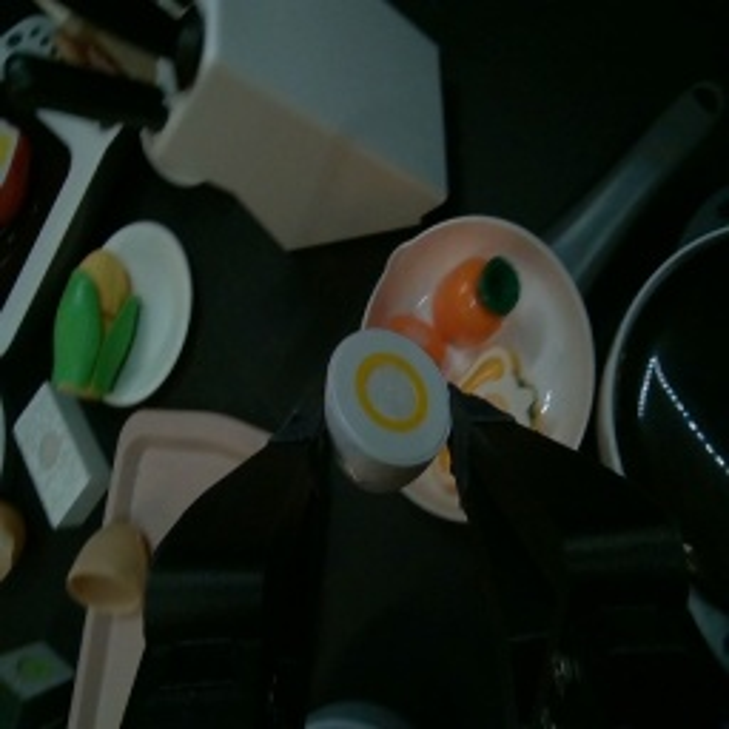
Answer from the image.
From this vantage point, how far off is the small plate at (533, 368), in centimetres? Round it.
24 centimetres.
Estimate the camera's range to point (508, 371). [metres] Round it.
0.23 metres.
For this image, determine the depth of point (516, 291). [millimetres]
231 millimetres.
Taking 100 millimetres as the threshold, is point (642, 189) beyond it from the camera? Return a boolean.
True
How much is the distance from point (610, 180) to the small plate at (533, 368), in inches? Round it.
3 inches.
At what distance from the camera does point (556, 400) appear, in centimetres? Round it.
23 centimetres.
